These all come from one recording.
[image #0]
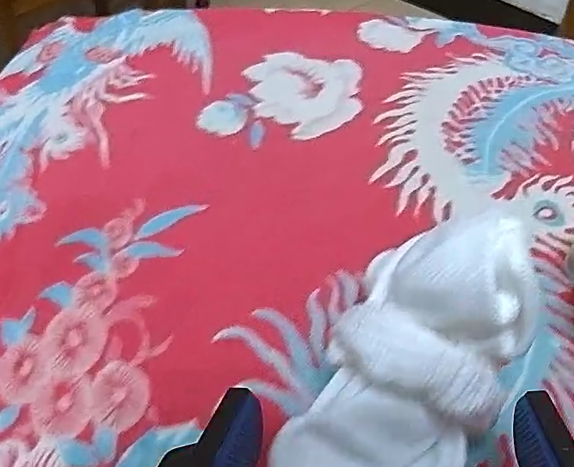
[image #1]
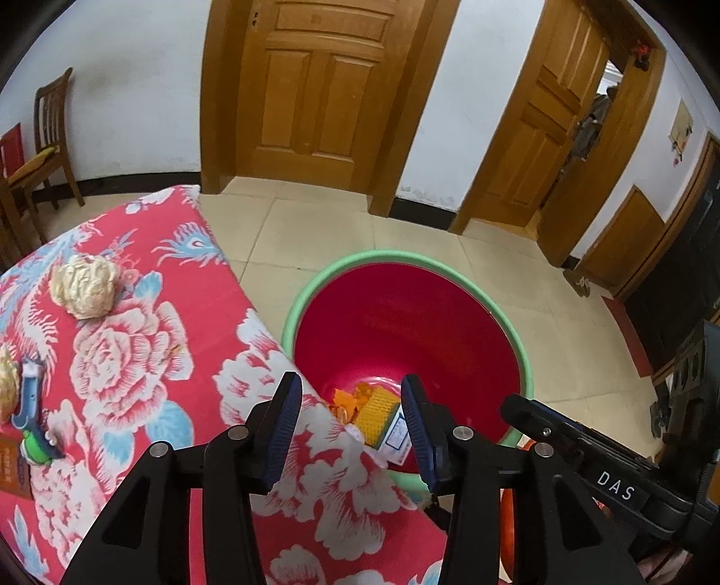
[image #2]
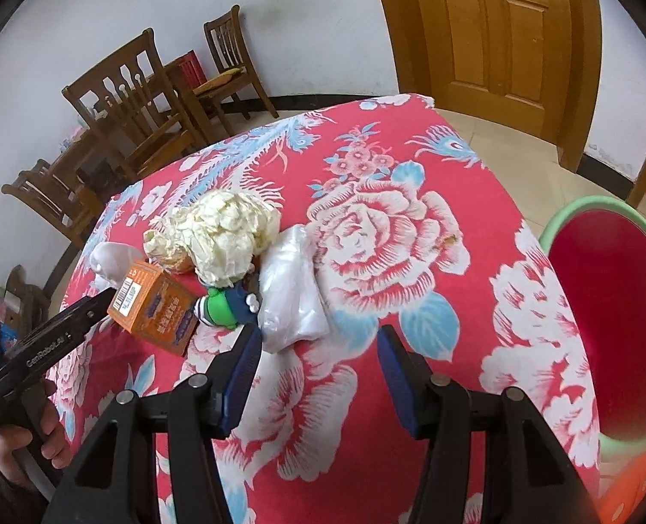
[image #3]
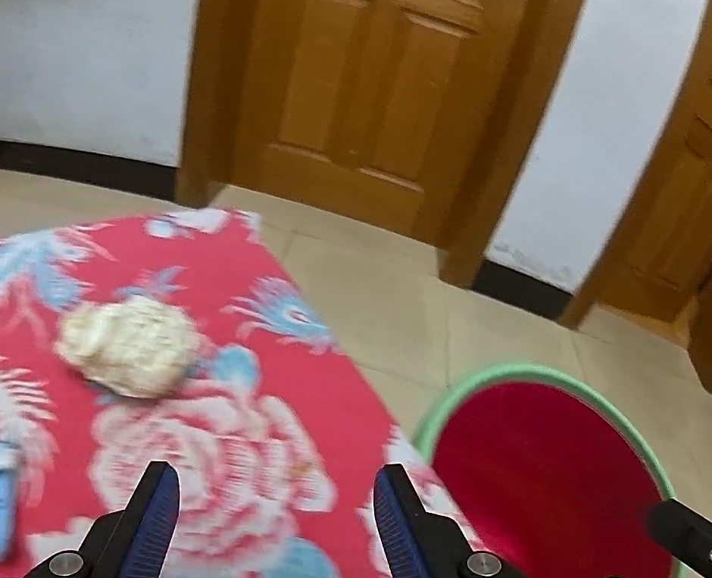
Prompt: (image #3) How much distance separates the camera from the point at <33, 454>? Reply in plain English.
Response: 7.0 inches or so.

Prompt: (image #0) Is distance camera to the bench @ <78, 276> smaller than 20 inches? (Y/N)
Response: Y.

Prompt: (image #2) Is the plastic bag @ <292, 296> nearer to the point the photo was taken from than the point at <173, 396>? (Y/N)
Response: N.

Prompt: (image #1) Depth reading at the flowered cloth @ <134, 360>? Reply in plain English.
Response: Approximately 5.9 inches.

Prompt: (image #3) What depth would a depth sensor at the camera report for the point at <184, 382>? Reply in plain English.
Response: The point at <184, 382> sits about 9.6 inches away.

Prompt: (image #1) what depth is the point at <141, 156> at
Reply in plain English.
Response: Its depth is about 39.0 inches.

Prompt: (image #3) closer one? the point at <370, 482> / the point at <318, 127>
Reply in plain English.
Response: The point at <370, 482> is nearer.

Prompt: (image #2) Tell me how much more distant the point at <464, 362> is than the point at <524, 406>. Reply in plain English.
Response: It's 2.3 inches farther away.

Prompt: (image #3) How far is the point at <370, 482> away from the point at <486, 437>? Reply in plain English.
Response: The distance is about 7.9 inches.

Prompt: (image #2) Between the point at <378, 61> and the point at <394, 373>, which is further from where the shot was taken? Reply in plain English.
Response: Farther: the point at <378, 61>

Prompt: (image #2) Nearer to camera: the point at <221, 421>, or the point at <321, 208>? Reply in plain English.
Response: I'd say the point at <221, 421>.

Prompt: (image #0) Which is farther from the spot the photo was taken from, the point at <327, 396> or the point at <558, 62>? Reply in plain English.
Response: The point at <558, 62> is the more distant one.

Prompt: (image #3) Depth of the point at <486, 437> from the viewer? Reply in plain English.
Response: About 15.4 inches.

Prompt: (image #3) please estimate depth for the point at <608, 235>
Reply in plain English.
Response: Its depth is about 52.3 inches.

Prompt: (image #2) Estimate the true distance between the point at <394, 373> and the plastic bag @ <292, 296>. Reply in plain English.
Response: They're about 2.6 inches apart.

